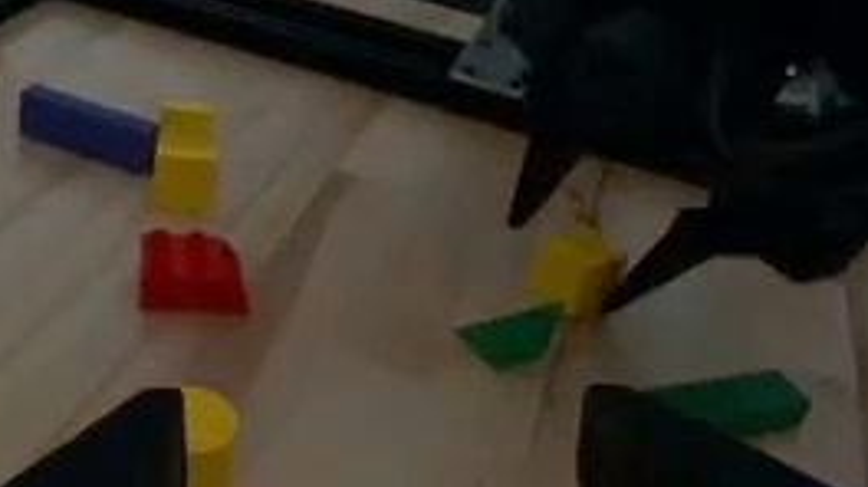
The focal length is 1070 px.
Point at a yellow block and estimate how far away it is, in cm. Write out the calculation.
Location: (573, 274)
Endpoints: (539, 245), (608, 290)
Size in the image = √((608 − 539)² + (290 − 245)²) = 82 px
Physical size ≈ 3.8 cm
Distance from the camera = focal length × physical size / size in the image = 1070 × 3.8 / 82 = 49.6 cm
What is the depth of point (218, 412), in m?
0.321
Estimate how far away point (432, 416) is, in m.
0.429
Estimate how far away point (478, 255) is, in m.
0.536
